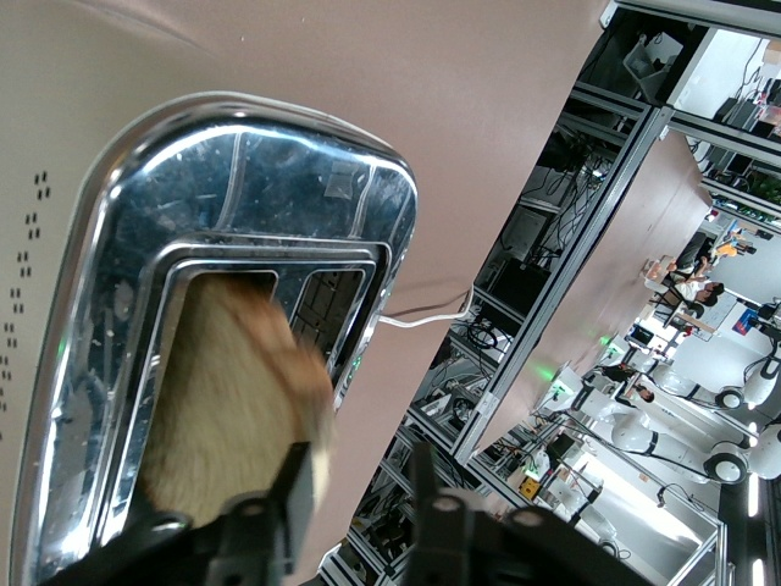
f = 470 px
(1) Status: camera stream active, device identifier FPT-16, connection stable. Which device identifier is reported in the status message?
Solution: The reported device identifier is FPT-16.
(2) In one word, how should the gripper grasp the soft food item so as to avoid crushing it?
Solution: Gently
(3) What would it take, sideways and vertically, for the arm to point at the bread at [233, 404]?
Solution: 1.8 in left; 0.8 in up
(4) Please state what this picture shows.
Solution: The picture shows a black gripper beside a slice of bread at the slot of a shiny metal toaster.
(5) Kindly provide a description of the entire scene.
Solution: A chrome-topped toaster stands on a pale pinkish-brown tabletop, with a slice of bread at one of its slots and black gripper fingers nearby. The view is tilted, and the background contains metal-framed workstations, cables and white robotic arms. People are also visible farther away in the brightly lit room.
